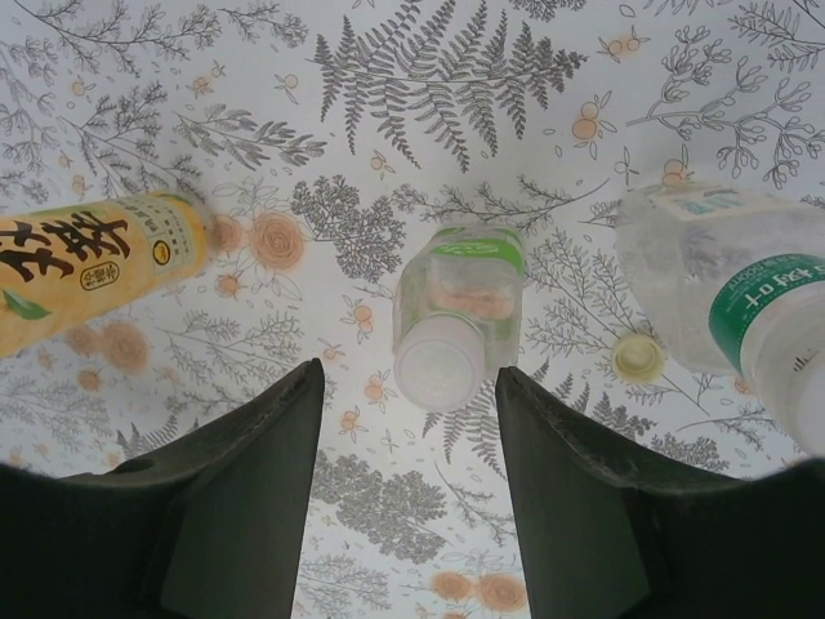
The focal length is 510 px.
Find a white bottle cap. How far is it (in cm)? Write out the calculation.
Location: (440, 357)
Endpoints: (439, 315), (439, 410)
Size in the image = 410 - 315 = 95 px
Real size: about 3.5 cm
Distance from the camera = focal length * real size / size in the image = 510 * 3.5 / 95 = 18.8 cm
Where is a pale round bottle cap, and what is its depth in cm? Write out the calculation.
Location: (637, 353)
Endpoints: (612, 359), (664, 359)
Size in the image = 664 - 612 = 52 px
Real size: about 3.1 cm
Distance from the camera = focal length * real size / size in the image = 510 * 3.1 / 52 = 30.4 cm
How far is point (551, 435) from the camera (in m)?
0.090
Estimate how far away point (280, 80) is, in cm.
31.8
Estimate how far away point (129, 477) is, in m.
0.066
